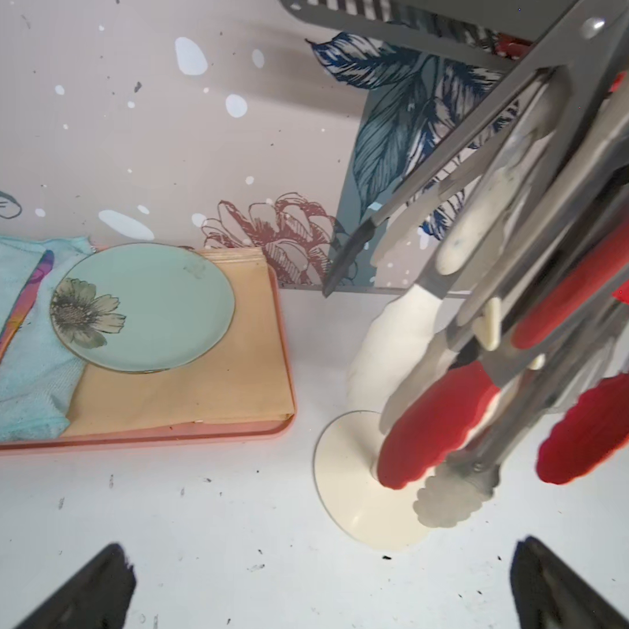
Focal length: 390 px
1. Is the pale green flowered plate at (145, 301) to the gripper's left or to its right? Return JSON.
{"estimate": "left"}
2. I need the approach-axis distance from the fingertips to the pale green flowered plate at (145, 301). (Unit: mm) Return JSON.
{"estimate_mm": 378}
